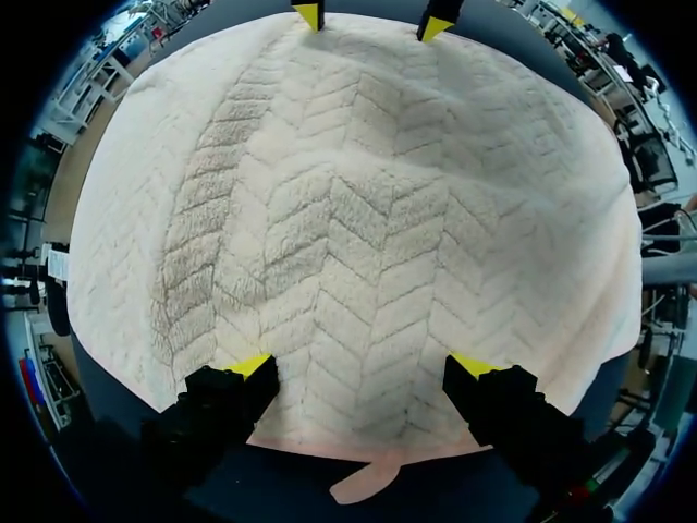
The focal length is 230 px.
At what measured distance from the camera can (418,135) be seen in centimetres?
10.5

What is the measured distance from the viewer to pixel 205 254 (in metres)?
0.094

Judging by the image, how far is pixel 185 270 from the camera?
9.2 centimetres

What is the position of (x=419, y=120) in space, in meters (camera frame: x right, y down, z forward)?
(0.034, -0.084, 0.106)

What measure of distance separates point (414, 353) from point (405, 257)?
0.044 meters

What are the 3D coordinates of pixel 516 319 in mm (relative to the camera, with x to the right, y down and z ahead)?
(86, 27, 102)

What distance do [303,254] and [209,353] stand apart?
0.070 metres

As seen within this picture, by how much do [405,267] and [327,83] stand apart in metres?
0.118

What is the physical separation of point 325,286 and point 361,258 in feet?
0.064

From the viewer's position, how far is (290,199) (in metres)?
0.099

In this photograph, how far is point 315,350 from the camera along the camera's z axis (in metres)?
0.096

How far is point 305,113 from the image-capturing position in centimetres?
10.3

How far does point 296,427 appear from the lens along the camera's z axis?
94 mm

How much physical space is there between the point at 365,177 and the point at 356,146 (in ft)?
0.060

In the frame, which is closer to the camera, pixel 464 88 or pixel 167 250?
pixel 167 250

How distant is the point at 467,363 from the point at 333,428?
0.071m

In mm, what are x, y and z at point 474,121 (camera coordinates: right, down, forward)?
(73, -94, 110)

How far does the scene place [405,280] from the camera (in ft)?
0.329

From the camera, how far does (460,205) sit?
10.4 centimetres
